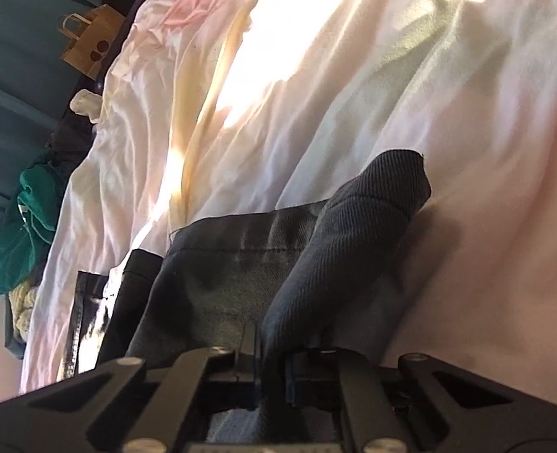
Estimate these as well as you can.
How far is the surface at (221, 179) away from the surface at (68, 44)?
The estimated distance from the surface at (68, 44) to the surface at (221, 179) is 154.0 centimetres.
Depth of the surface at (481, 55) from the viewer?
From the viewpoint of this photo, the surface at (481, 55) is 17.2 centimetres away.
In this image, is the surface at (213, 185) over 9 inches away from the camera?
yes
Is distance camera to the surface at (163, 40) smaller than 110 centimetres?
yes
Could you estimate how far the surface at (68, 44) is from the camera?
From the lens, the surface at (68, 44) is about 143.3 centimetres away.
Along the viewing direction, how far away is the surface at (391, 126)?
Measured from the camera, the surface at (391, 126) is 21.0 centimetres away.
